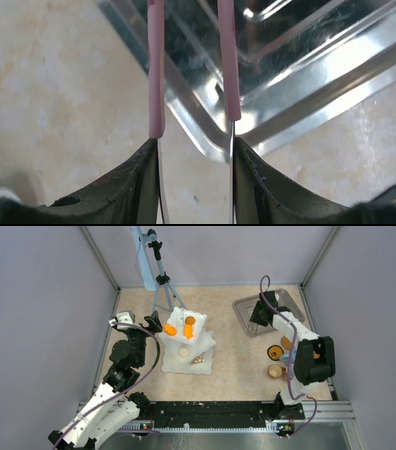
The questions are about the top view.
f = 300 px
Tell me the distance from the camera to the metal tray at pixel x=340, y=66. Measure in millimetres. Number only.
Answer: 205
how far between the metal tray at pixel x=340, y=66 and the spot at x=371, y=71
Measure in millimetres. Number only.
Answer: 20
Between the spot at x=78, y=61 and the spot at x=371, y=71, which is further from where the shot was taken?
Answer: spot at x=78, y=61
If you measured from the camera, would the spot at x=245, y=2 or the spot at x=255, y=220 be closer?
Answer: spot at x=255, y=220
If you measured from the camera, would the spot at x=131, y=219 or the spot at x=378, y=107 be closer?
Answer: spot at x=131, y=219
Tell me the distance from the camera to the spot at x=312, y=178. Measure in millimetres. Number only.
Answer: 232
What's the length of the vector from the spot at x=378, y=107 to the spot at x=312, y=178 (millimetres)? Number only.
Answer: 72
